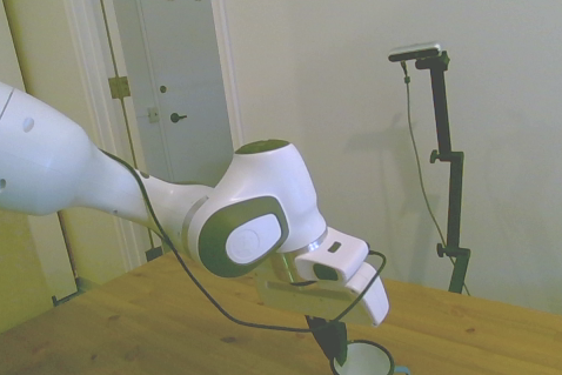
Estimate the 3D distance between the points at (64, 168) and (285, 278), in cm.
30.3
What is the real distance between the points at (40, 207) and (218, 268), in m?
0.191
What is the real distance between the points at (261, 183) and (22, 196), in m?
0.243
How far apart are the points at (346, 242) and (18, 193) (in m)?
0.368
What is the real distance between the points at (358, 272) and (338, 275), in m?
0.031
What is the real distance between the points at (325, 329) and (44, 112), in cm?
45.8
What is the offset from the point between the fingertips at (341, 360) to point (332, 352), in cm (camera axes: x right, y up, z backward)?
-1.6, 1.7, 1.3
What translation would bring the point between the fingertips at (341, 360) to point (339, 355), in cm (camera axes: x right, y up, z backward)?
-0.7, 1.5, 2.1
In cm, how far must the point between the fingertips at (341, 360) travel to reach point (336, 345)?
4.5
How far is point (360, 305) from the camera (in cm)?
57.6
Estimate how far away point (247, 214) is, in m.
0.510
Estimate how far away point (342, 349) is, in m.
0.662
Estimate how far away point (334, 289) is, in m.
0.595
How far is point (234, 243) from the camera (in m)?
0.508
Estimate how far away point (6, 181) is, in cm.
39.1
